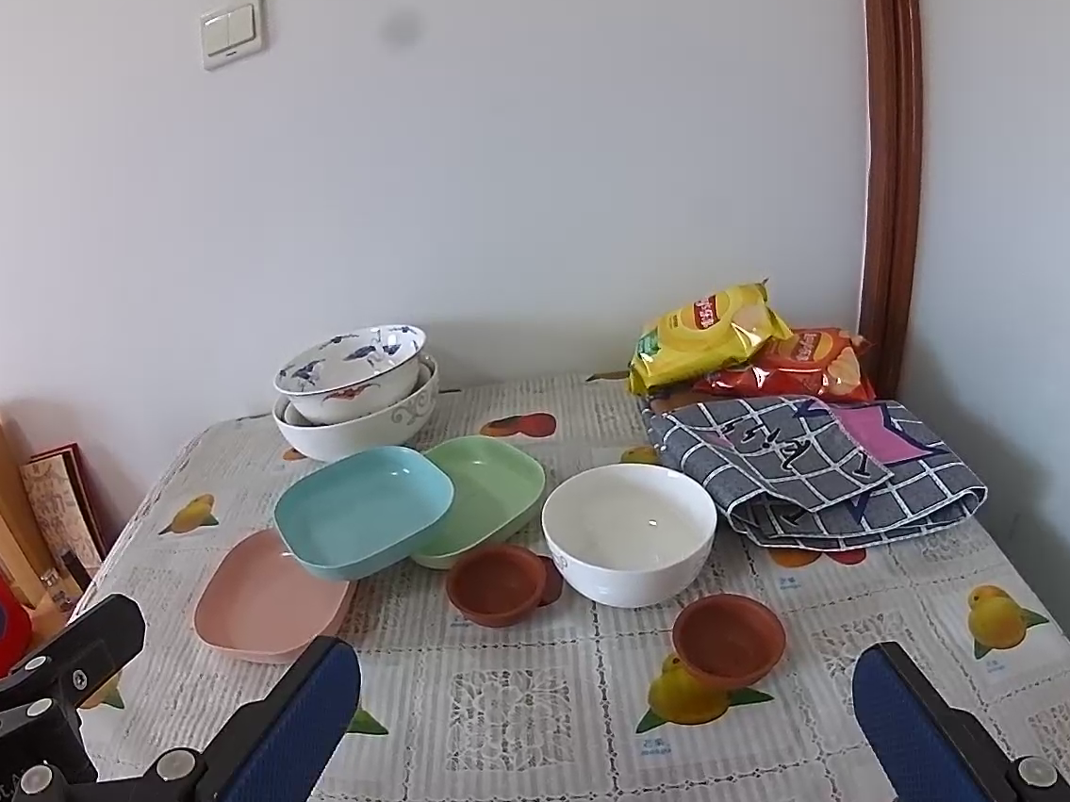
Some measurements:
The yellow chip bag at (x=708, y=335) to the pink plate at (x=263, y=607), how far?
Estimated: 0.51 metres.
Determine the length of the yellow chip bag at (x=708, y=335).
close to 0.17 metres
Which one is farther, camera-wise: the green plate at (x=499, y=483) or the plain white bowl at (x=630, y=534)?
Farther: the green plate
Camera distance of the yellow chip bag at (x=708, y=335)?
It's about 0.61 metres away.
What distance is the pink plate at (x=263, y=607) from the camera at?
It's roughly 0.41 metres from the lens.
